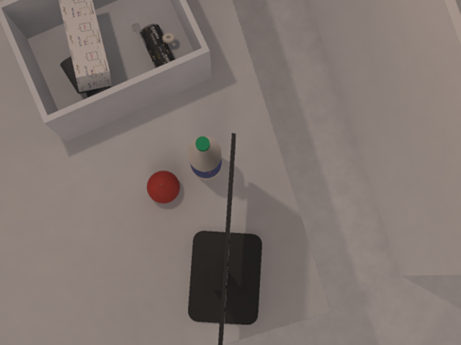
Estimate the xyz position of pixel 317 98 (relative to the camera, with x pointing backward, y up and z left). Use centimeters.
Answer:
(-253.1, 25.7, -30.2)

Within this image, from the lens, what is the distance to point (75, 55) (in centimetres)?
162.9

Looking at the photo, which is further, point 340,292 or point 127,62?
point 340,292

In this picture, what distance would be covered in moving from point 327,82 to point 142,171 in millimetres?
970

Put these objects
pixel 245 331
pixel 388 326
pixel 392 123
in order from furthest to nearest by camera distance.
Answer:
pixel 388 326, pixel 392 123, pixel 245 331

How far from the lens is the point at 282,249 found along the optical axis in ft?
5.849

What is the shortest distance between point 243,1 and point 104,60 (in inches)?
42.03

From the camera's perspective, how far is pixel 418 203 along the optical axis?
198.9cm

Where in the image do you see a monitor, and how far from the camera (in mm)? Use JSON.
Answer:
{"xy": [238, 272], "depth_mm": 1764}

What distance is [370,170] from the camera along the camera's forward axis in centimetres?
242.6

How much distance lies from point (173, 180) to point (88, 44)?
0.372 metres

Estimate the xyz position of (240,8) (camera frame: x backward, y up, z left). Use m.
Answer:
(-2.578, 0.584, -0.037)

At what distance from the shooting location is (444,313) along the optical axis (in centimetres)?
242.7

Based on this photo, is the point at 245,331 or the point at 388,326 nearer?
the point at 245,331

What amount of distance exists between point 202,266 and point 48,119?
50.6 cm

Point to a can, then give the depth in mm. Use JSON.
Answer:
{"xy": [156, 44], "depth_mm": 1798}

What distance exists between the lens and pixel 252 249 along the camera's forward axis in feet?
5.816

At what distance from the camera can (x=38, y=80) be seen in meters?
1.717

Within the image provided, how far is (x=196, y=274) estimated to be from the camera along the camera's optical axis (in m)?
1.763
